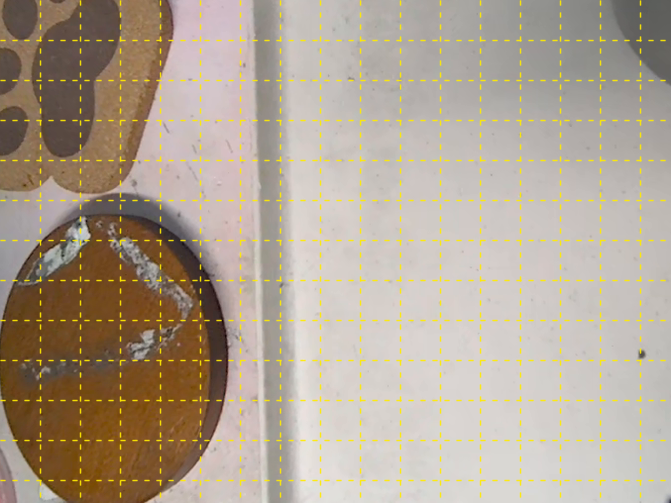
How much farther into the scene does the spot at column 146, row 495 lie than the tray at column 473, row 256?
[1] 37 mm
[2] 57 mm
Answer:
2
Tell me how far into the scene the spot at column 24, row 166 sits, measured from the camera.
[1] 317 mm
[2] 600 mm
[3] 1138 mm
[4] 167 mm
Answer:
1
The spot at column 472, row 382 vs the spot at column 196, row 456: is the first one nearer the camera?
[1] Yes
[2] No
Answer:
1
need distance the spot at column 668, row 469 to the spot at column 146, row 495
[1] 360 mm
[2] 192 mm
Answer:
2
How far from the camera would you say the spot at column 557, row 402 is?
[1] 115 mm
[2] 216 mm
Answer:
2
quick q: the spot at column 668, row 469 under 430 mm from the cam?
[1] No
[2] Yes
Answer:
2
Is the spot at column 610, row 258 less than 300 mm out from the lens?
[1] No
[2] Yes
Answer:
2
